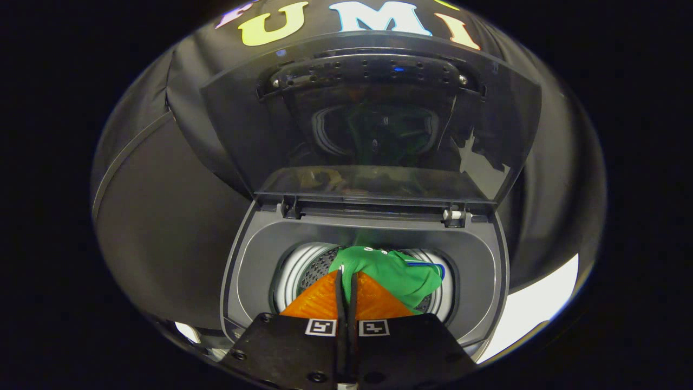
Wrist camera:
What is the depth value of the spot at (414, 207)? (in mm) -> Depth: 201 mm.
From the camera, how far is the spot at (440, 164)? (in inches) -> 6.2 in from the camera.
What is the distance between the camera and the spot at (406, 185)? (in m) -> About 0.185 m.
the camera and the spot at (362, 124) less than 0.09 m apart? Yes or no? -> No.
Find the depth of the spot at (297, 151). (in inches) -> Approximately 6.6 in.
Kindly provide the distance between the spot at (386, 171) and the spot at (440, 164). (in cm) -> Looks like 5.7 cm.
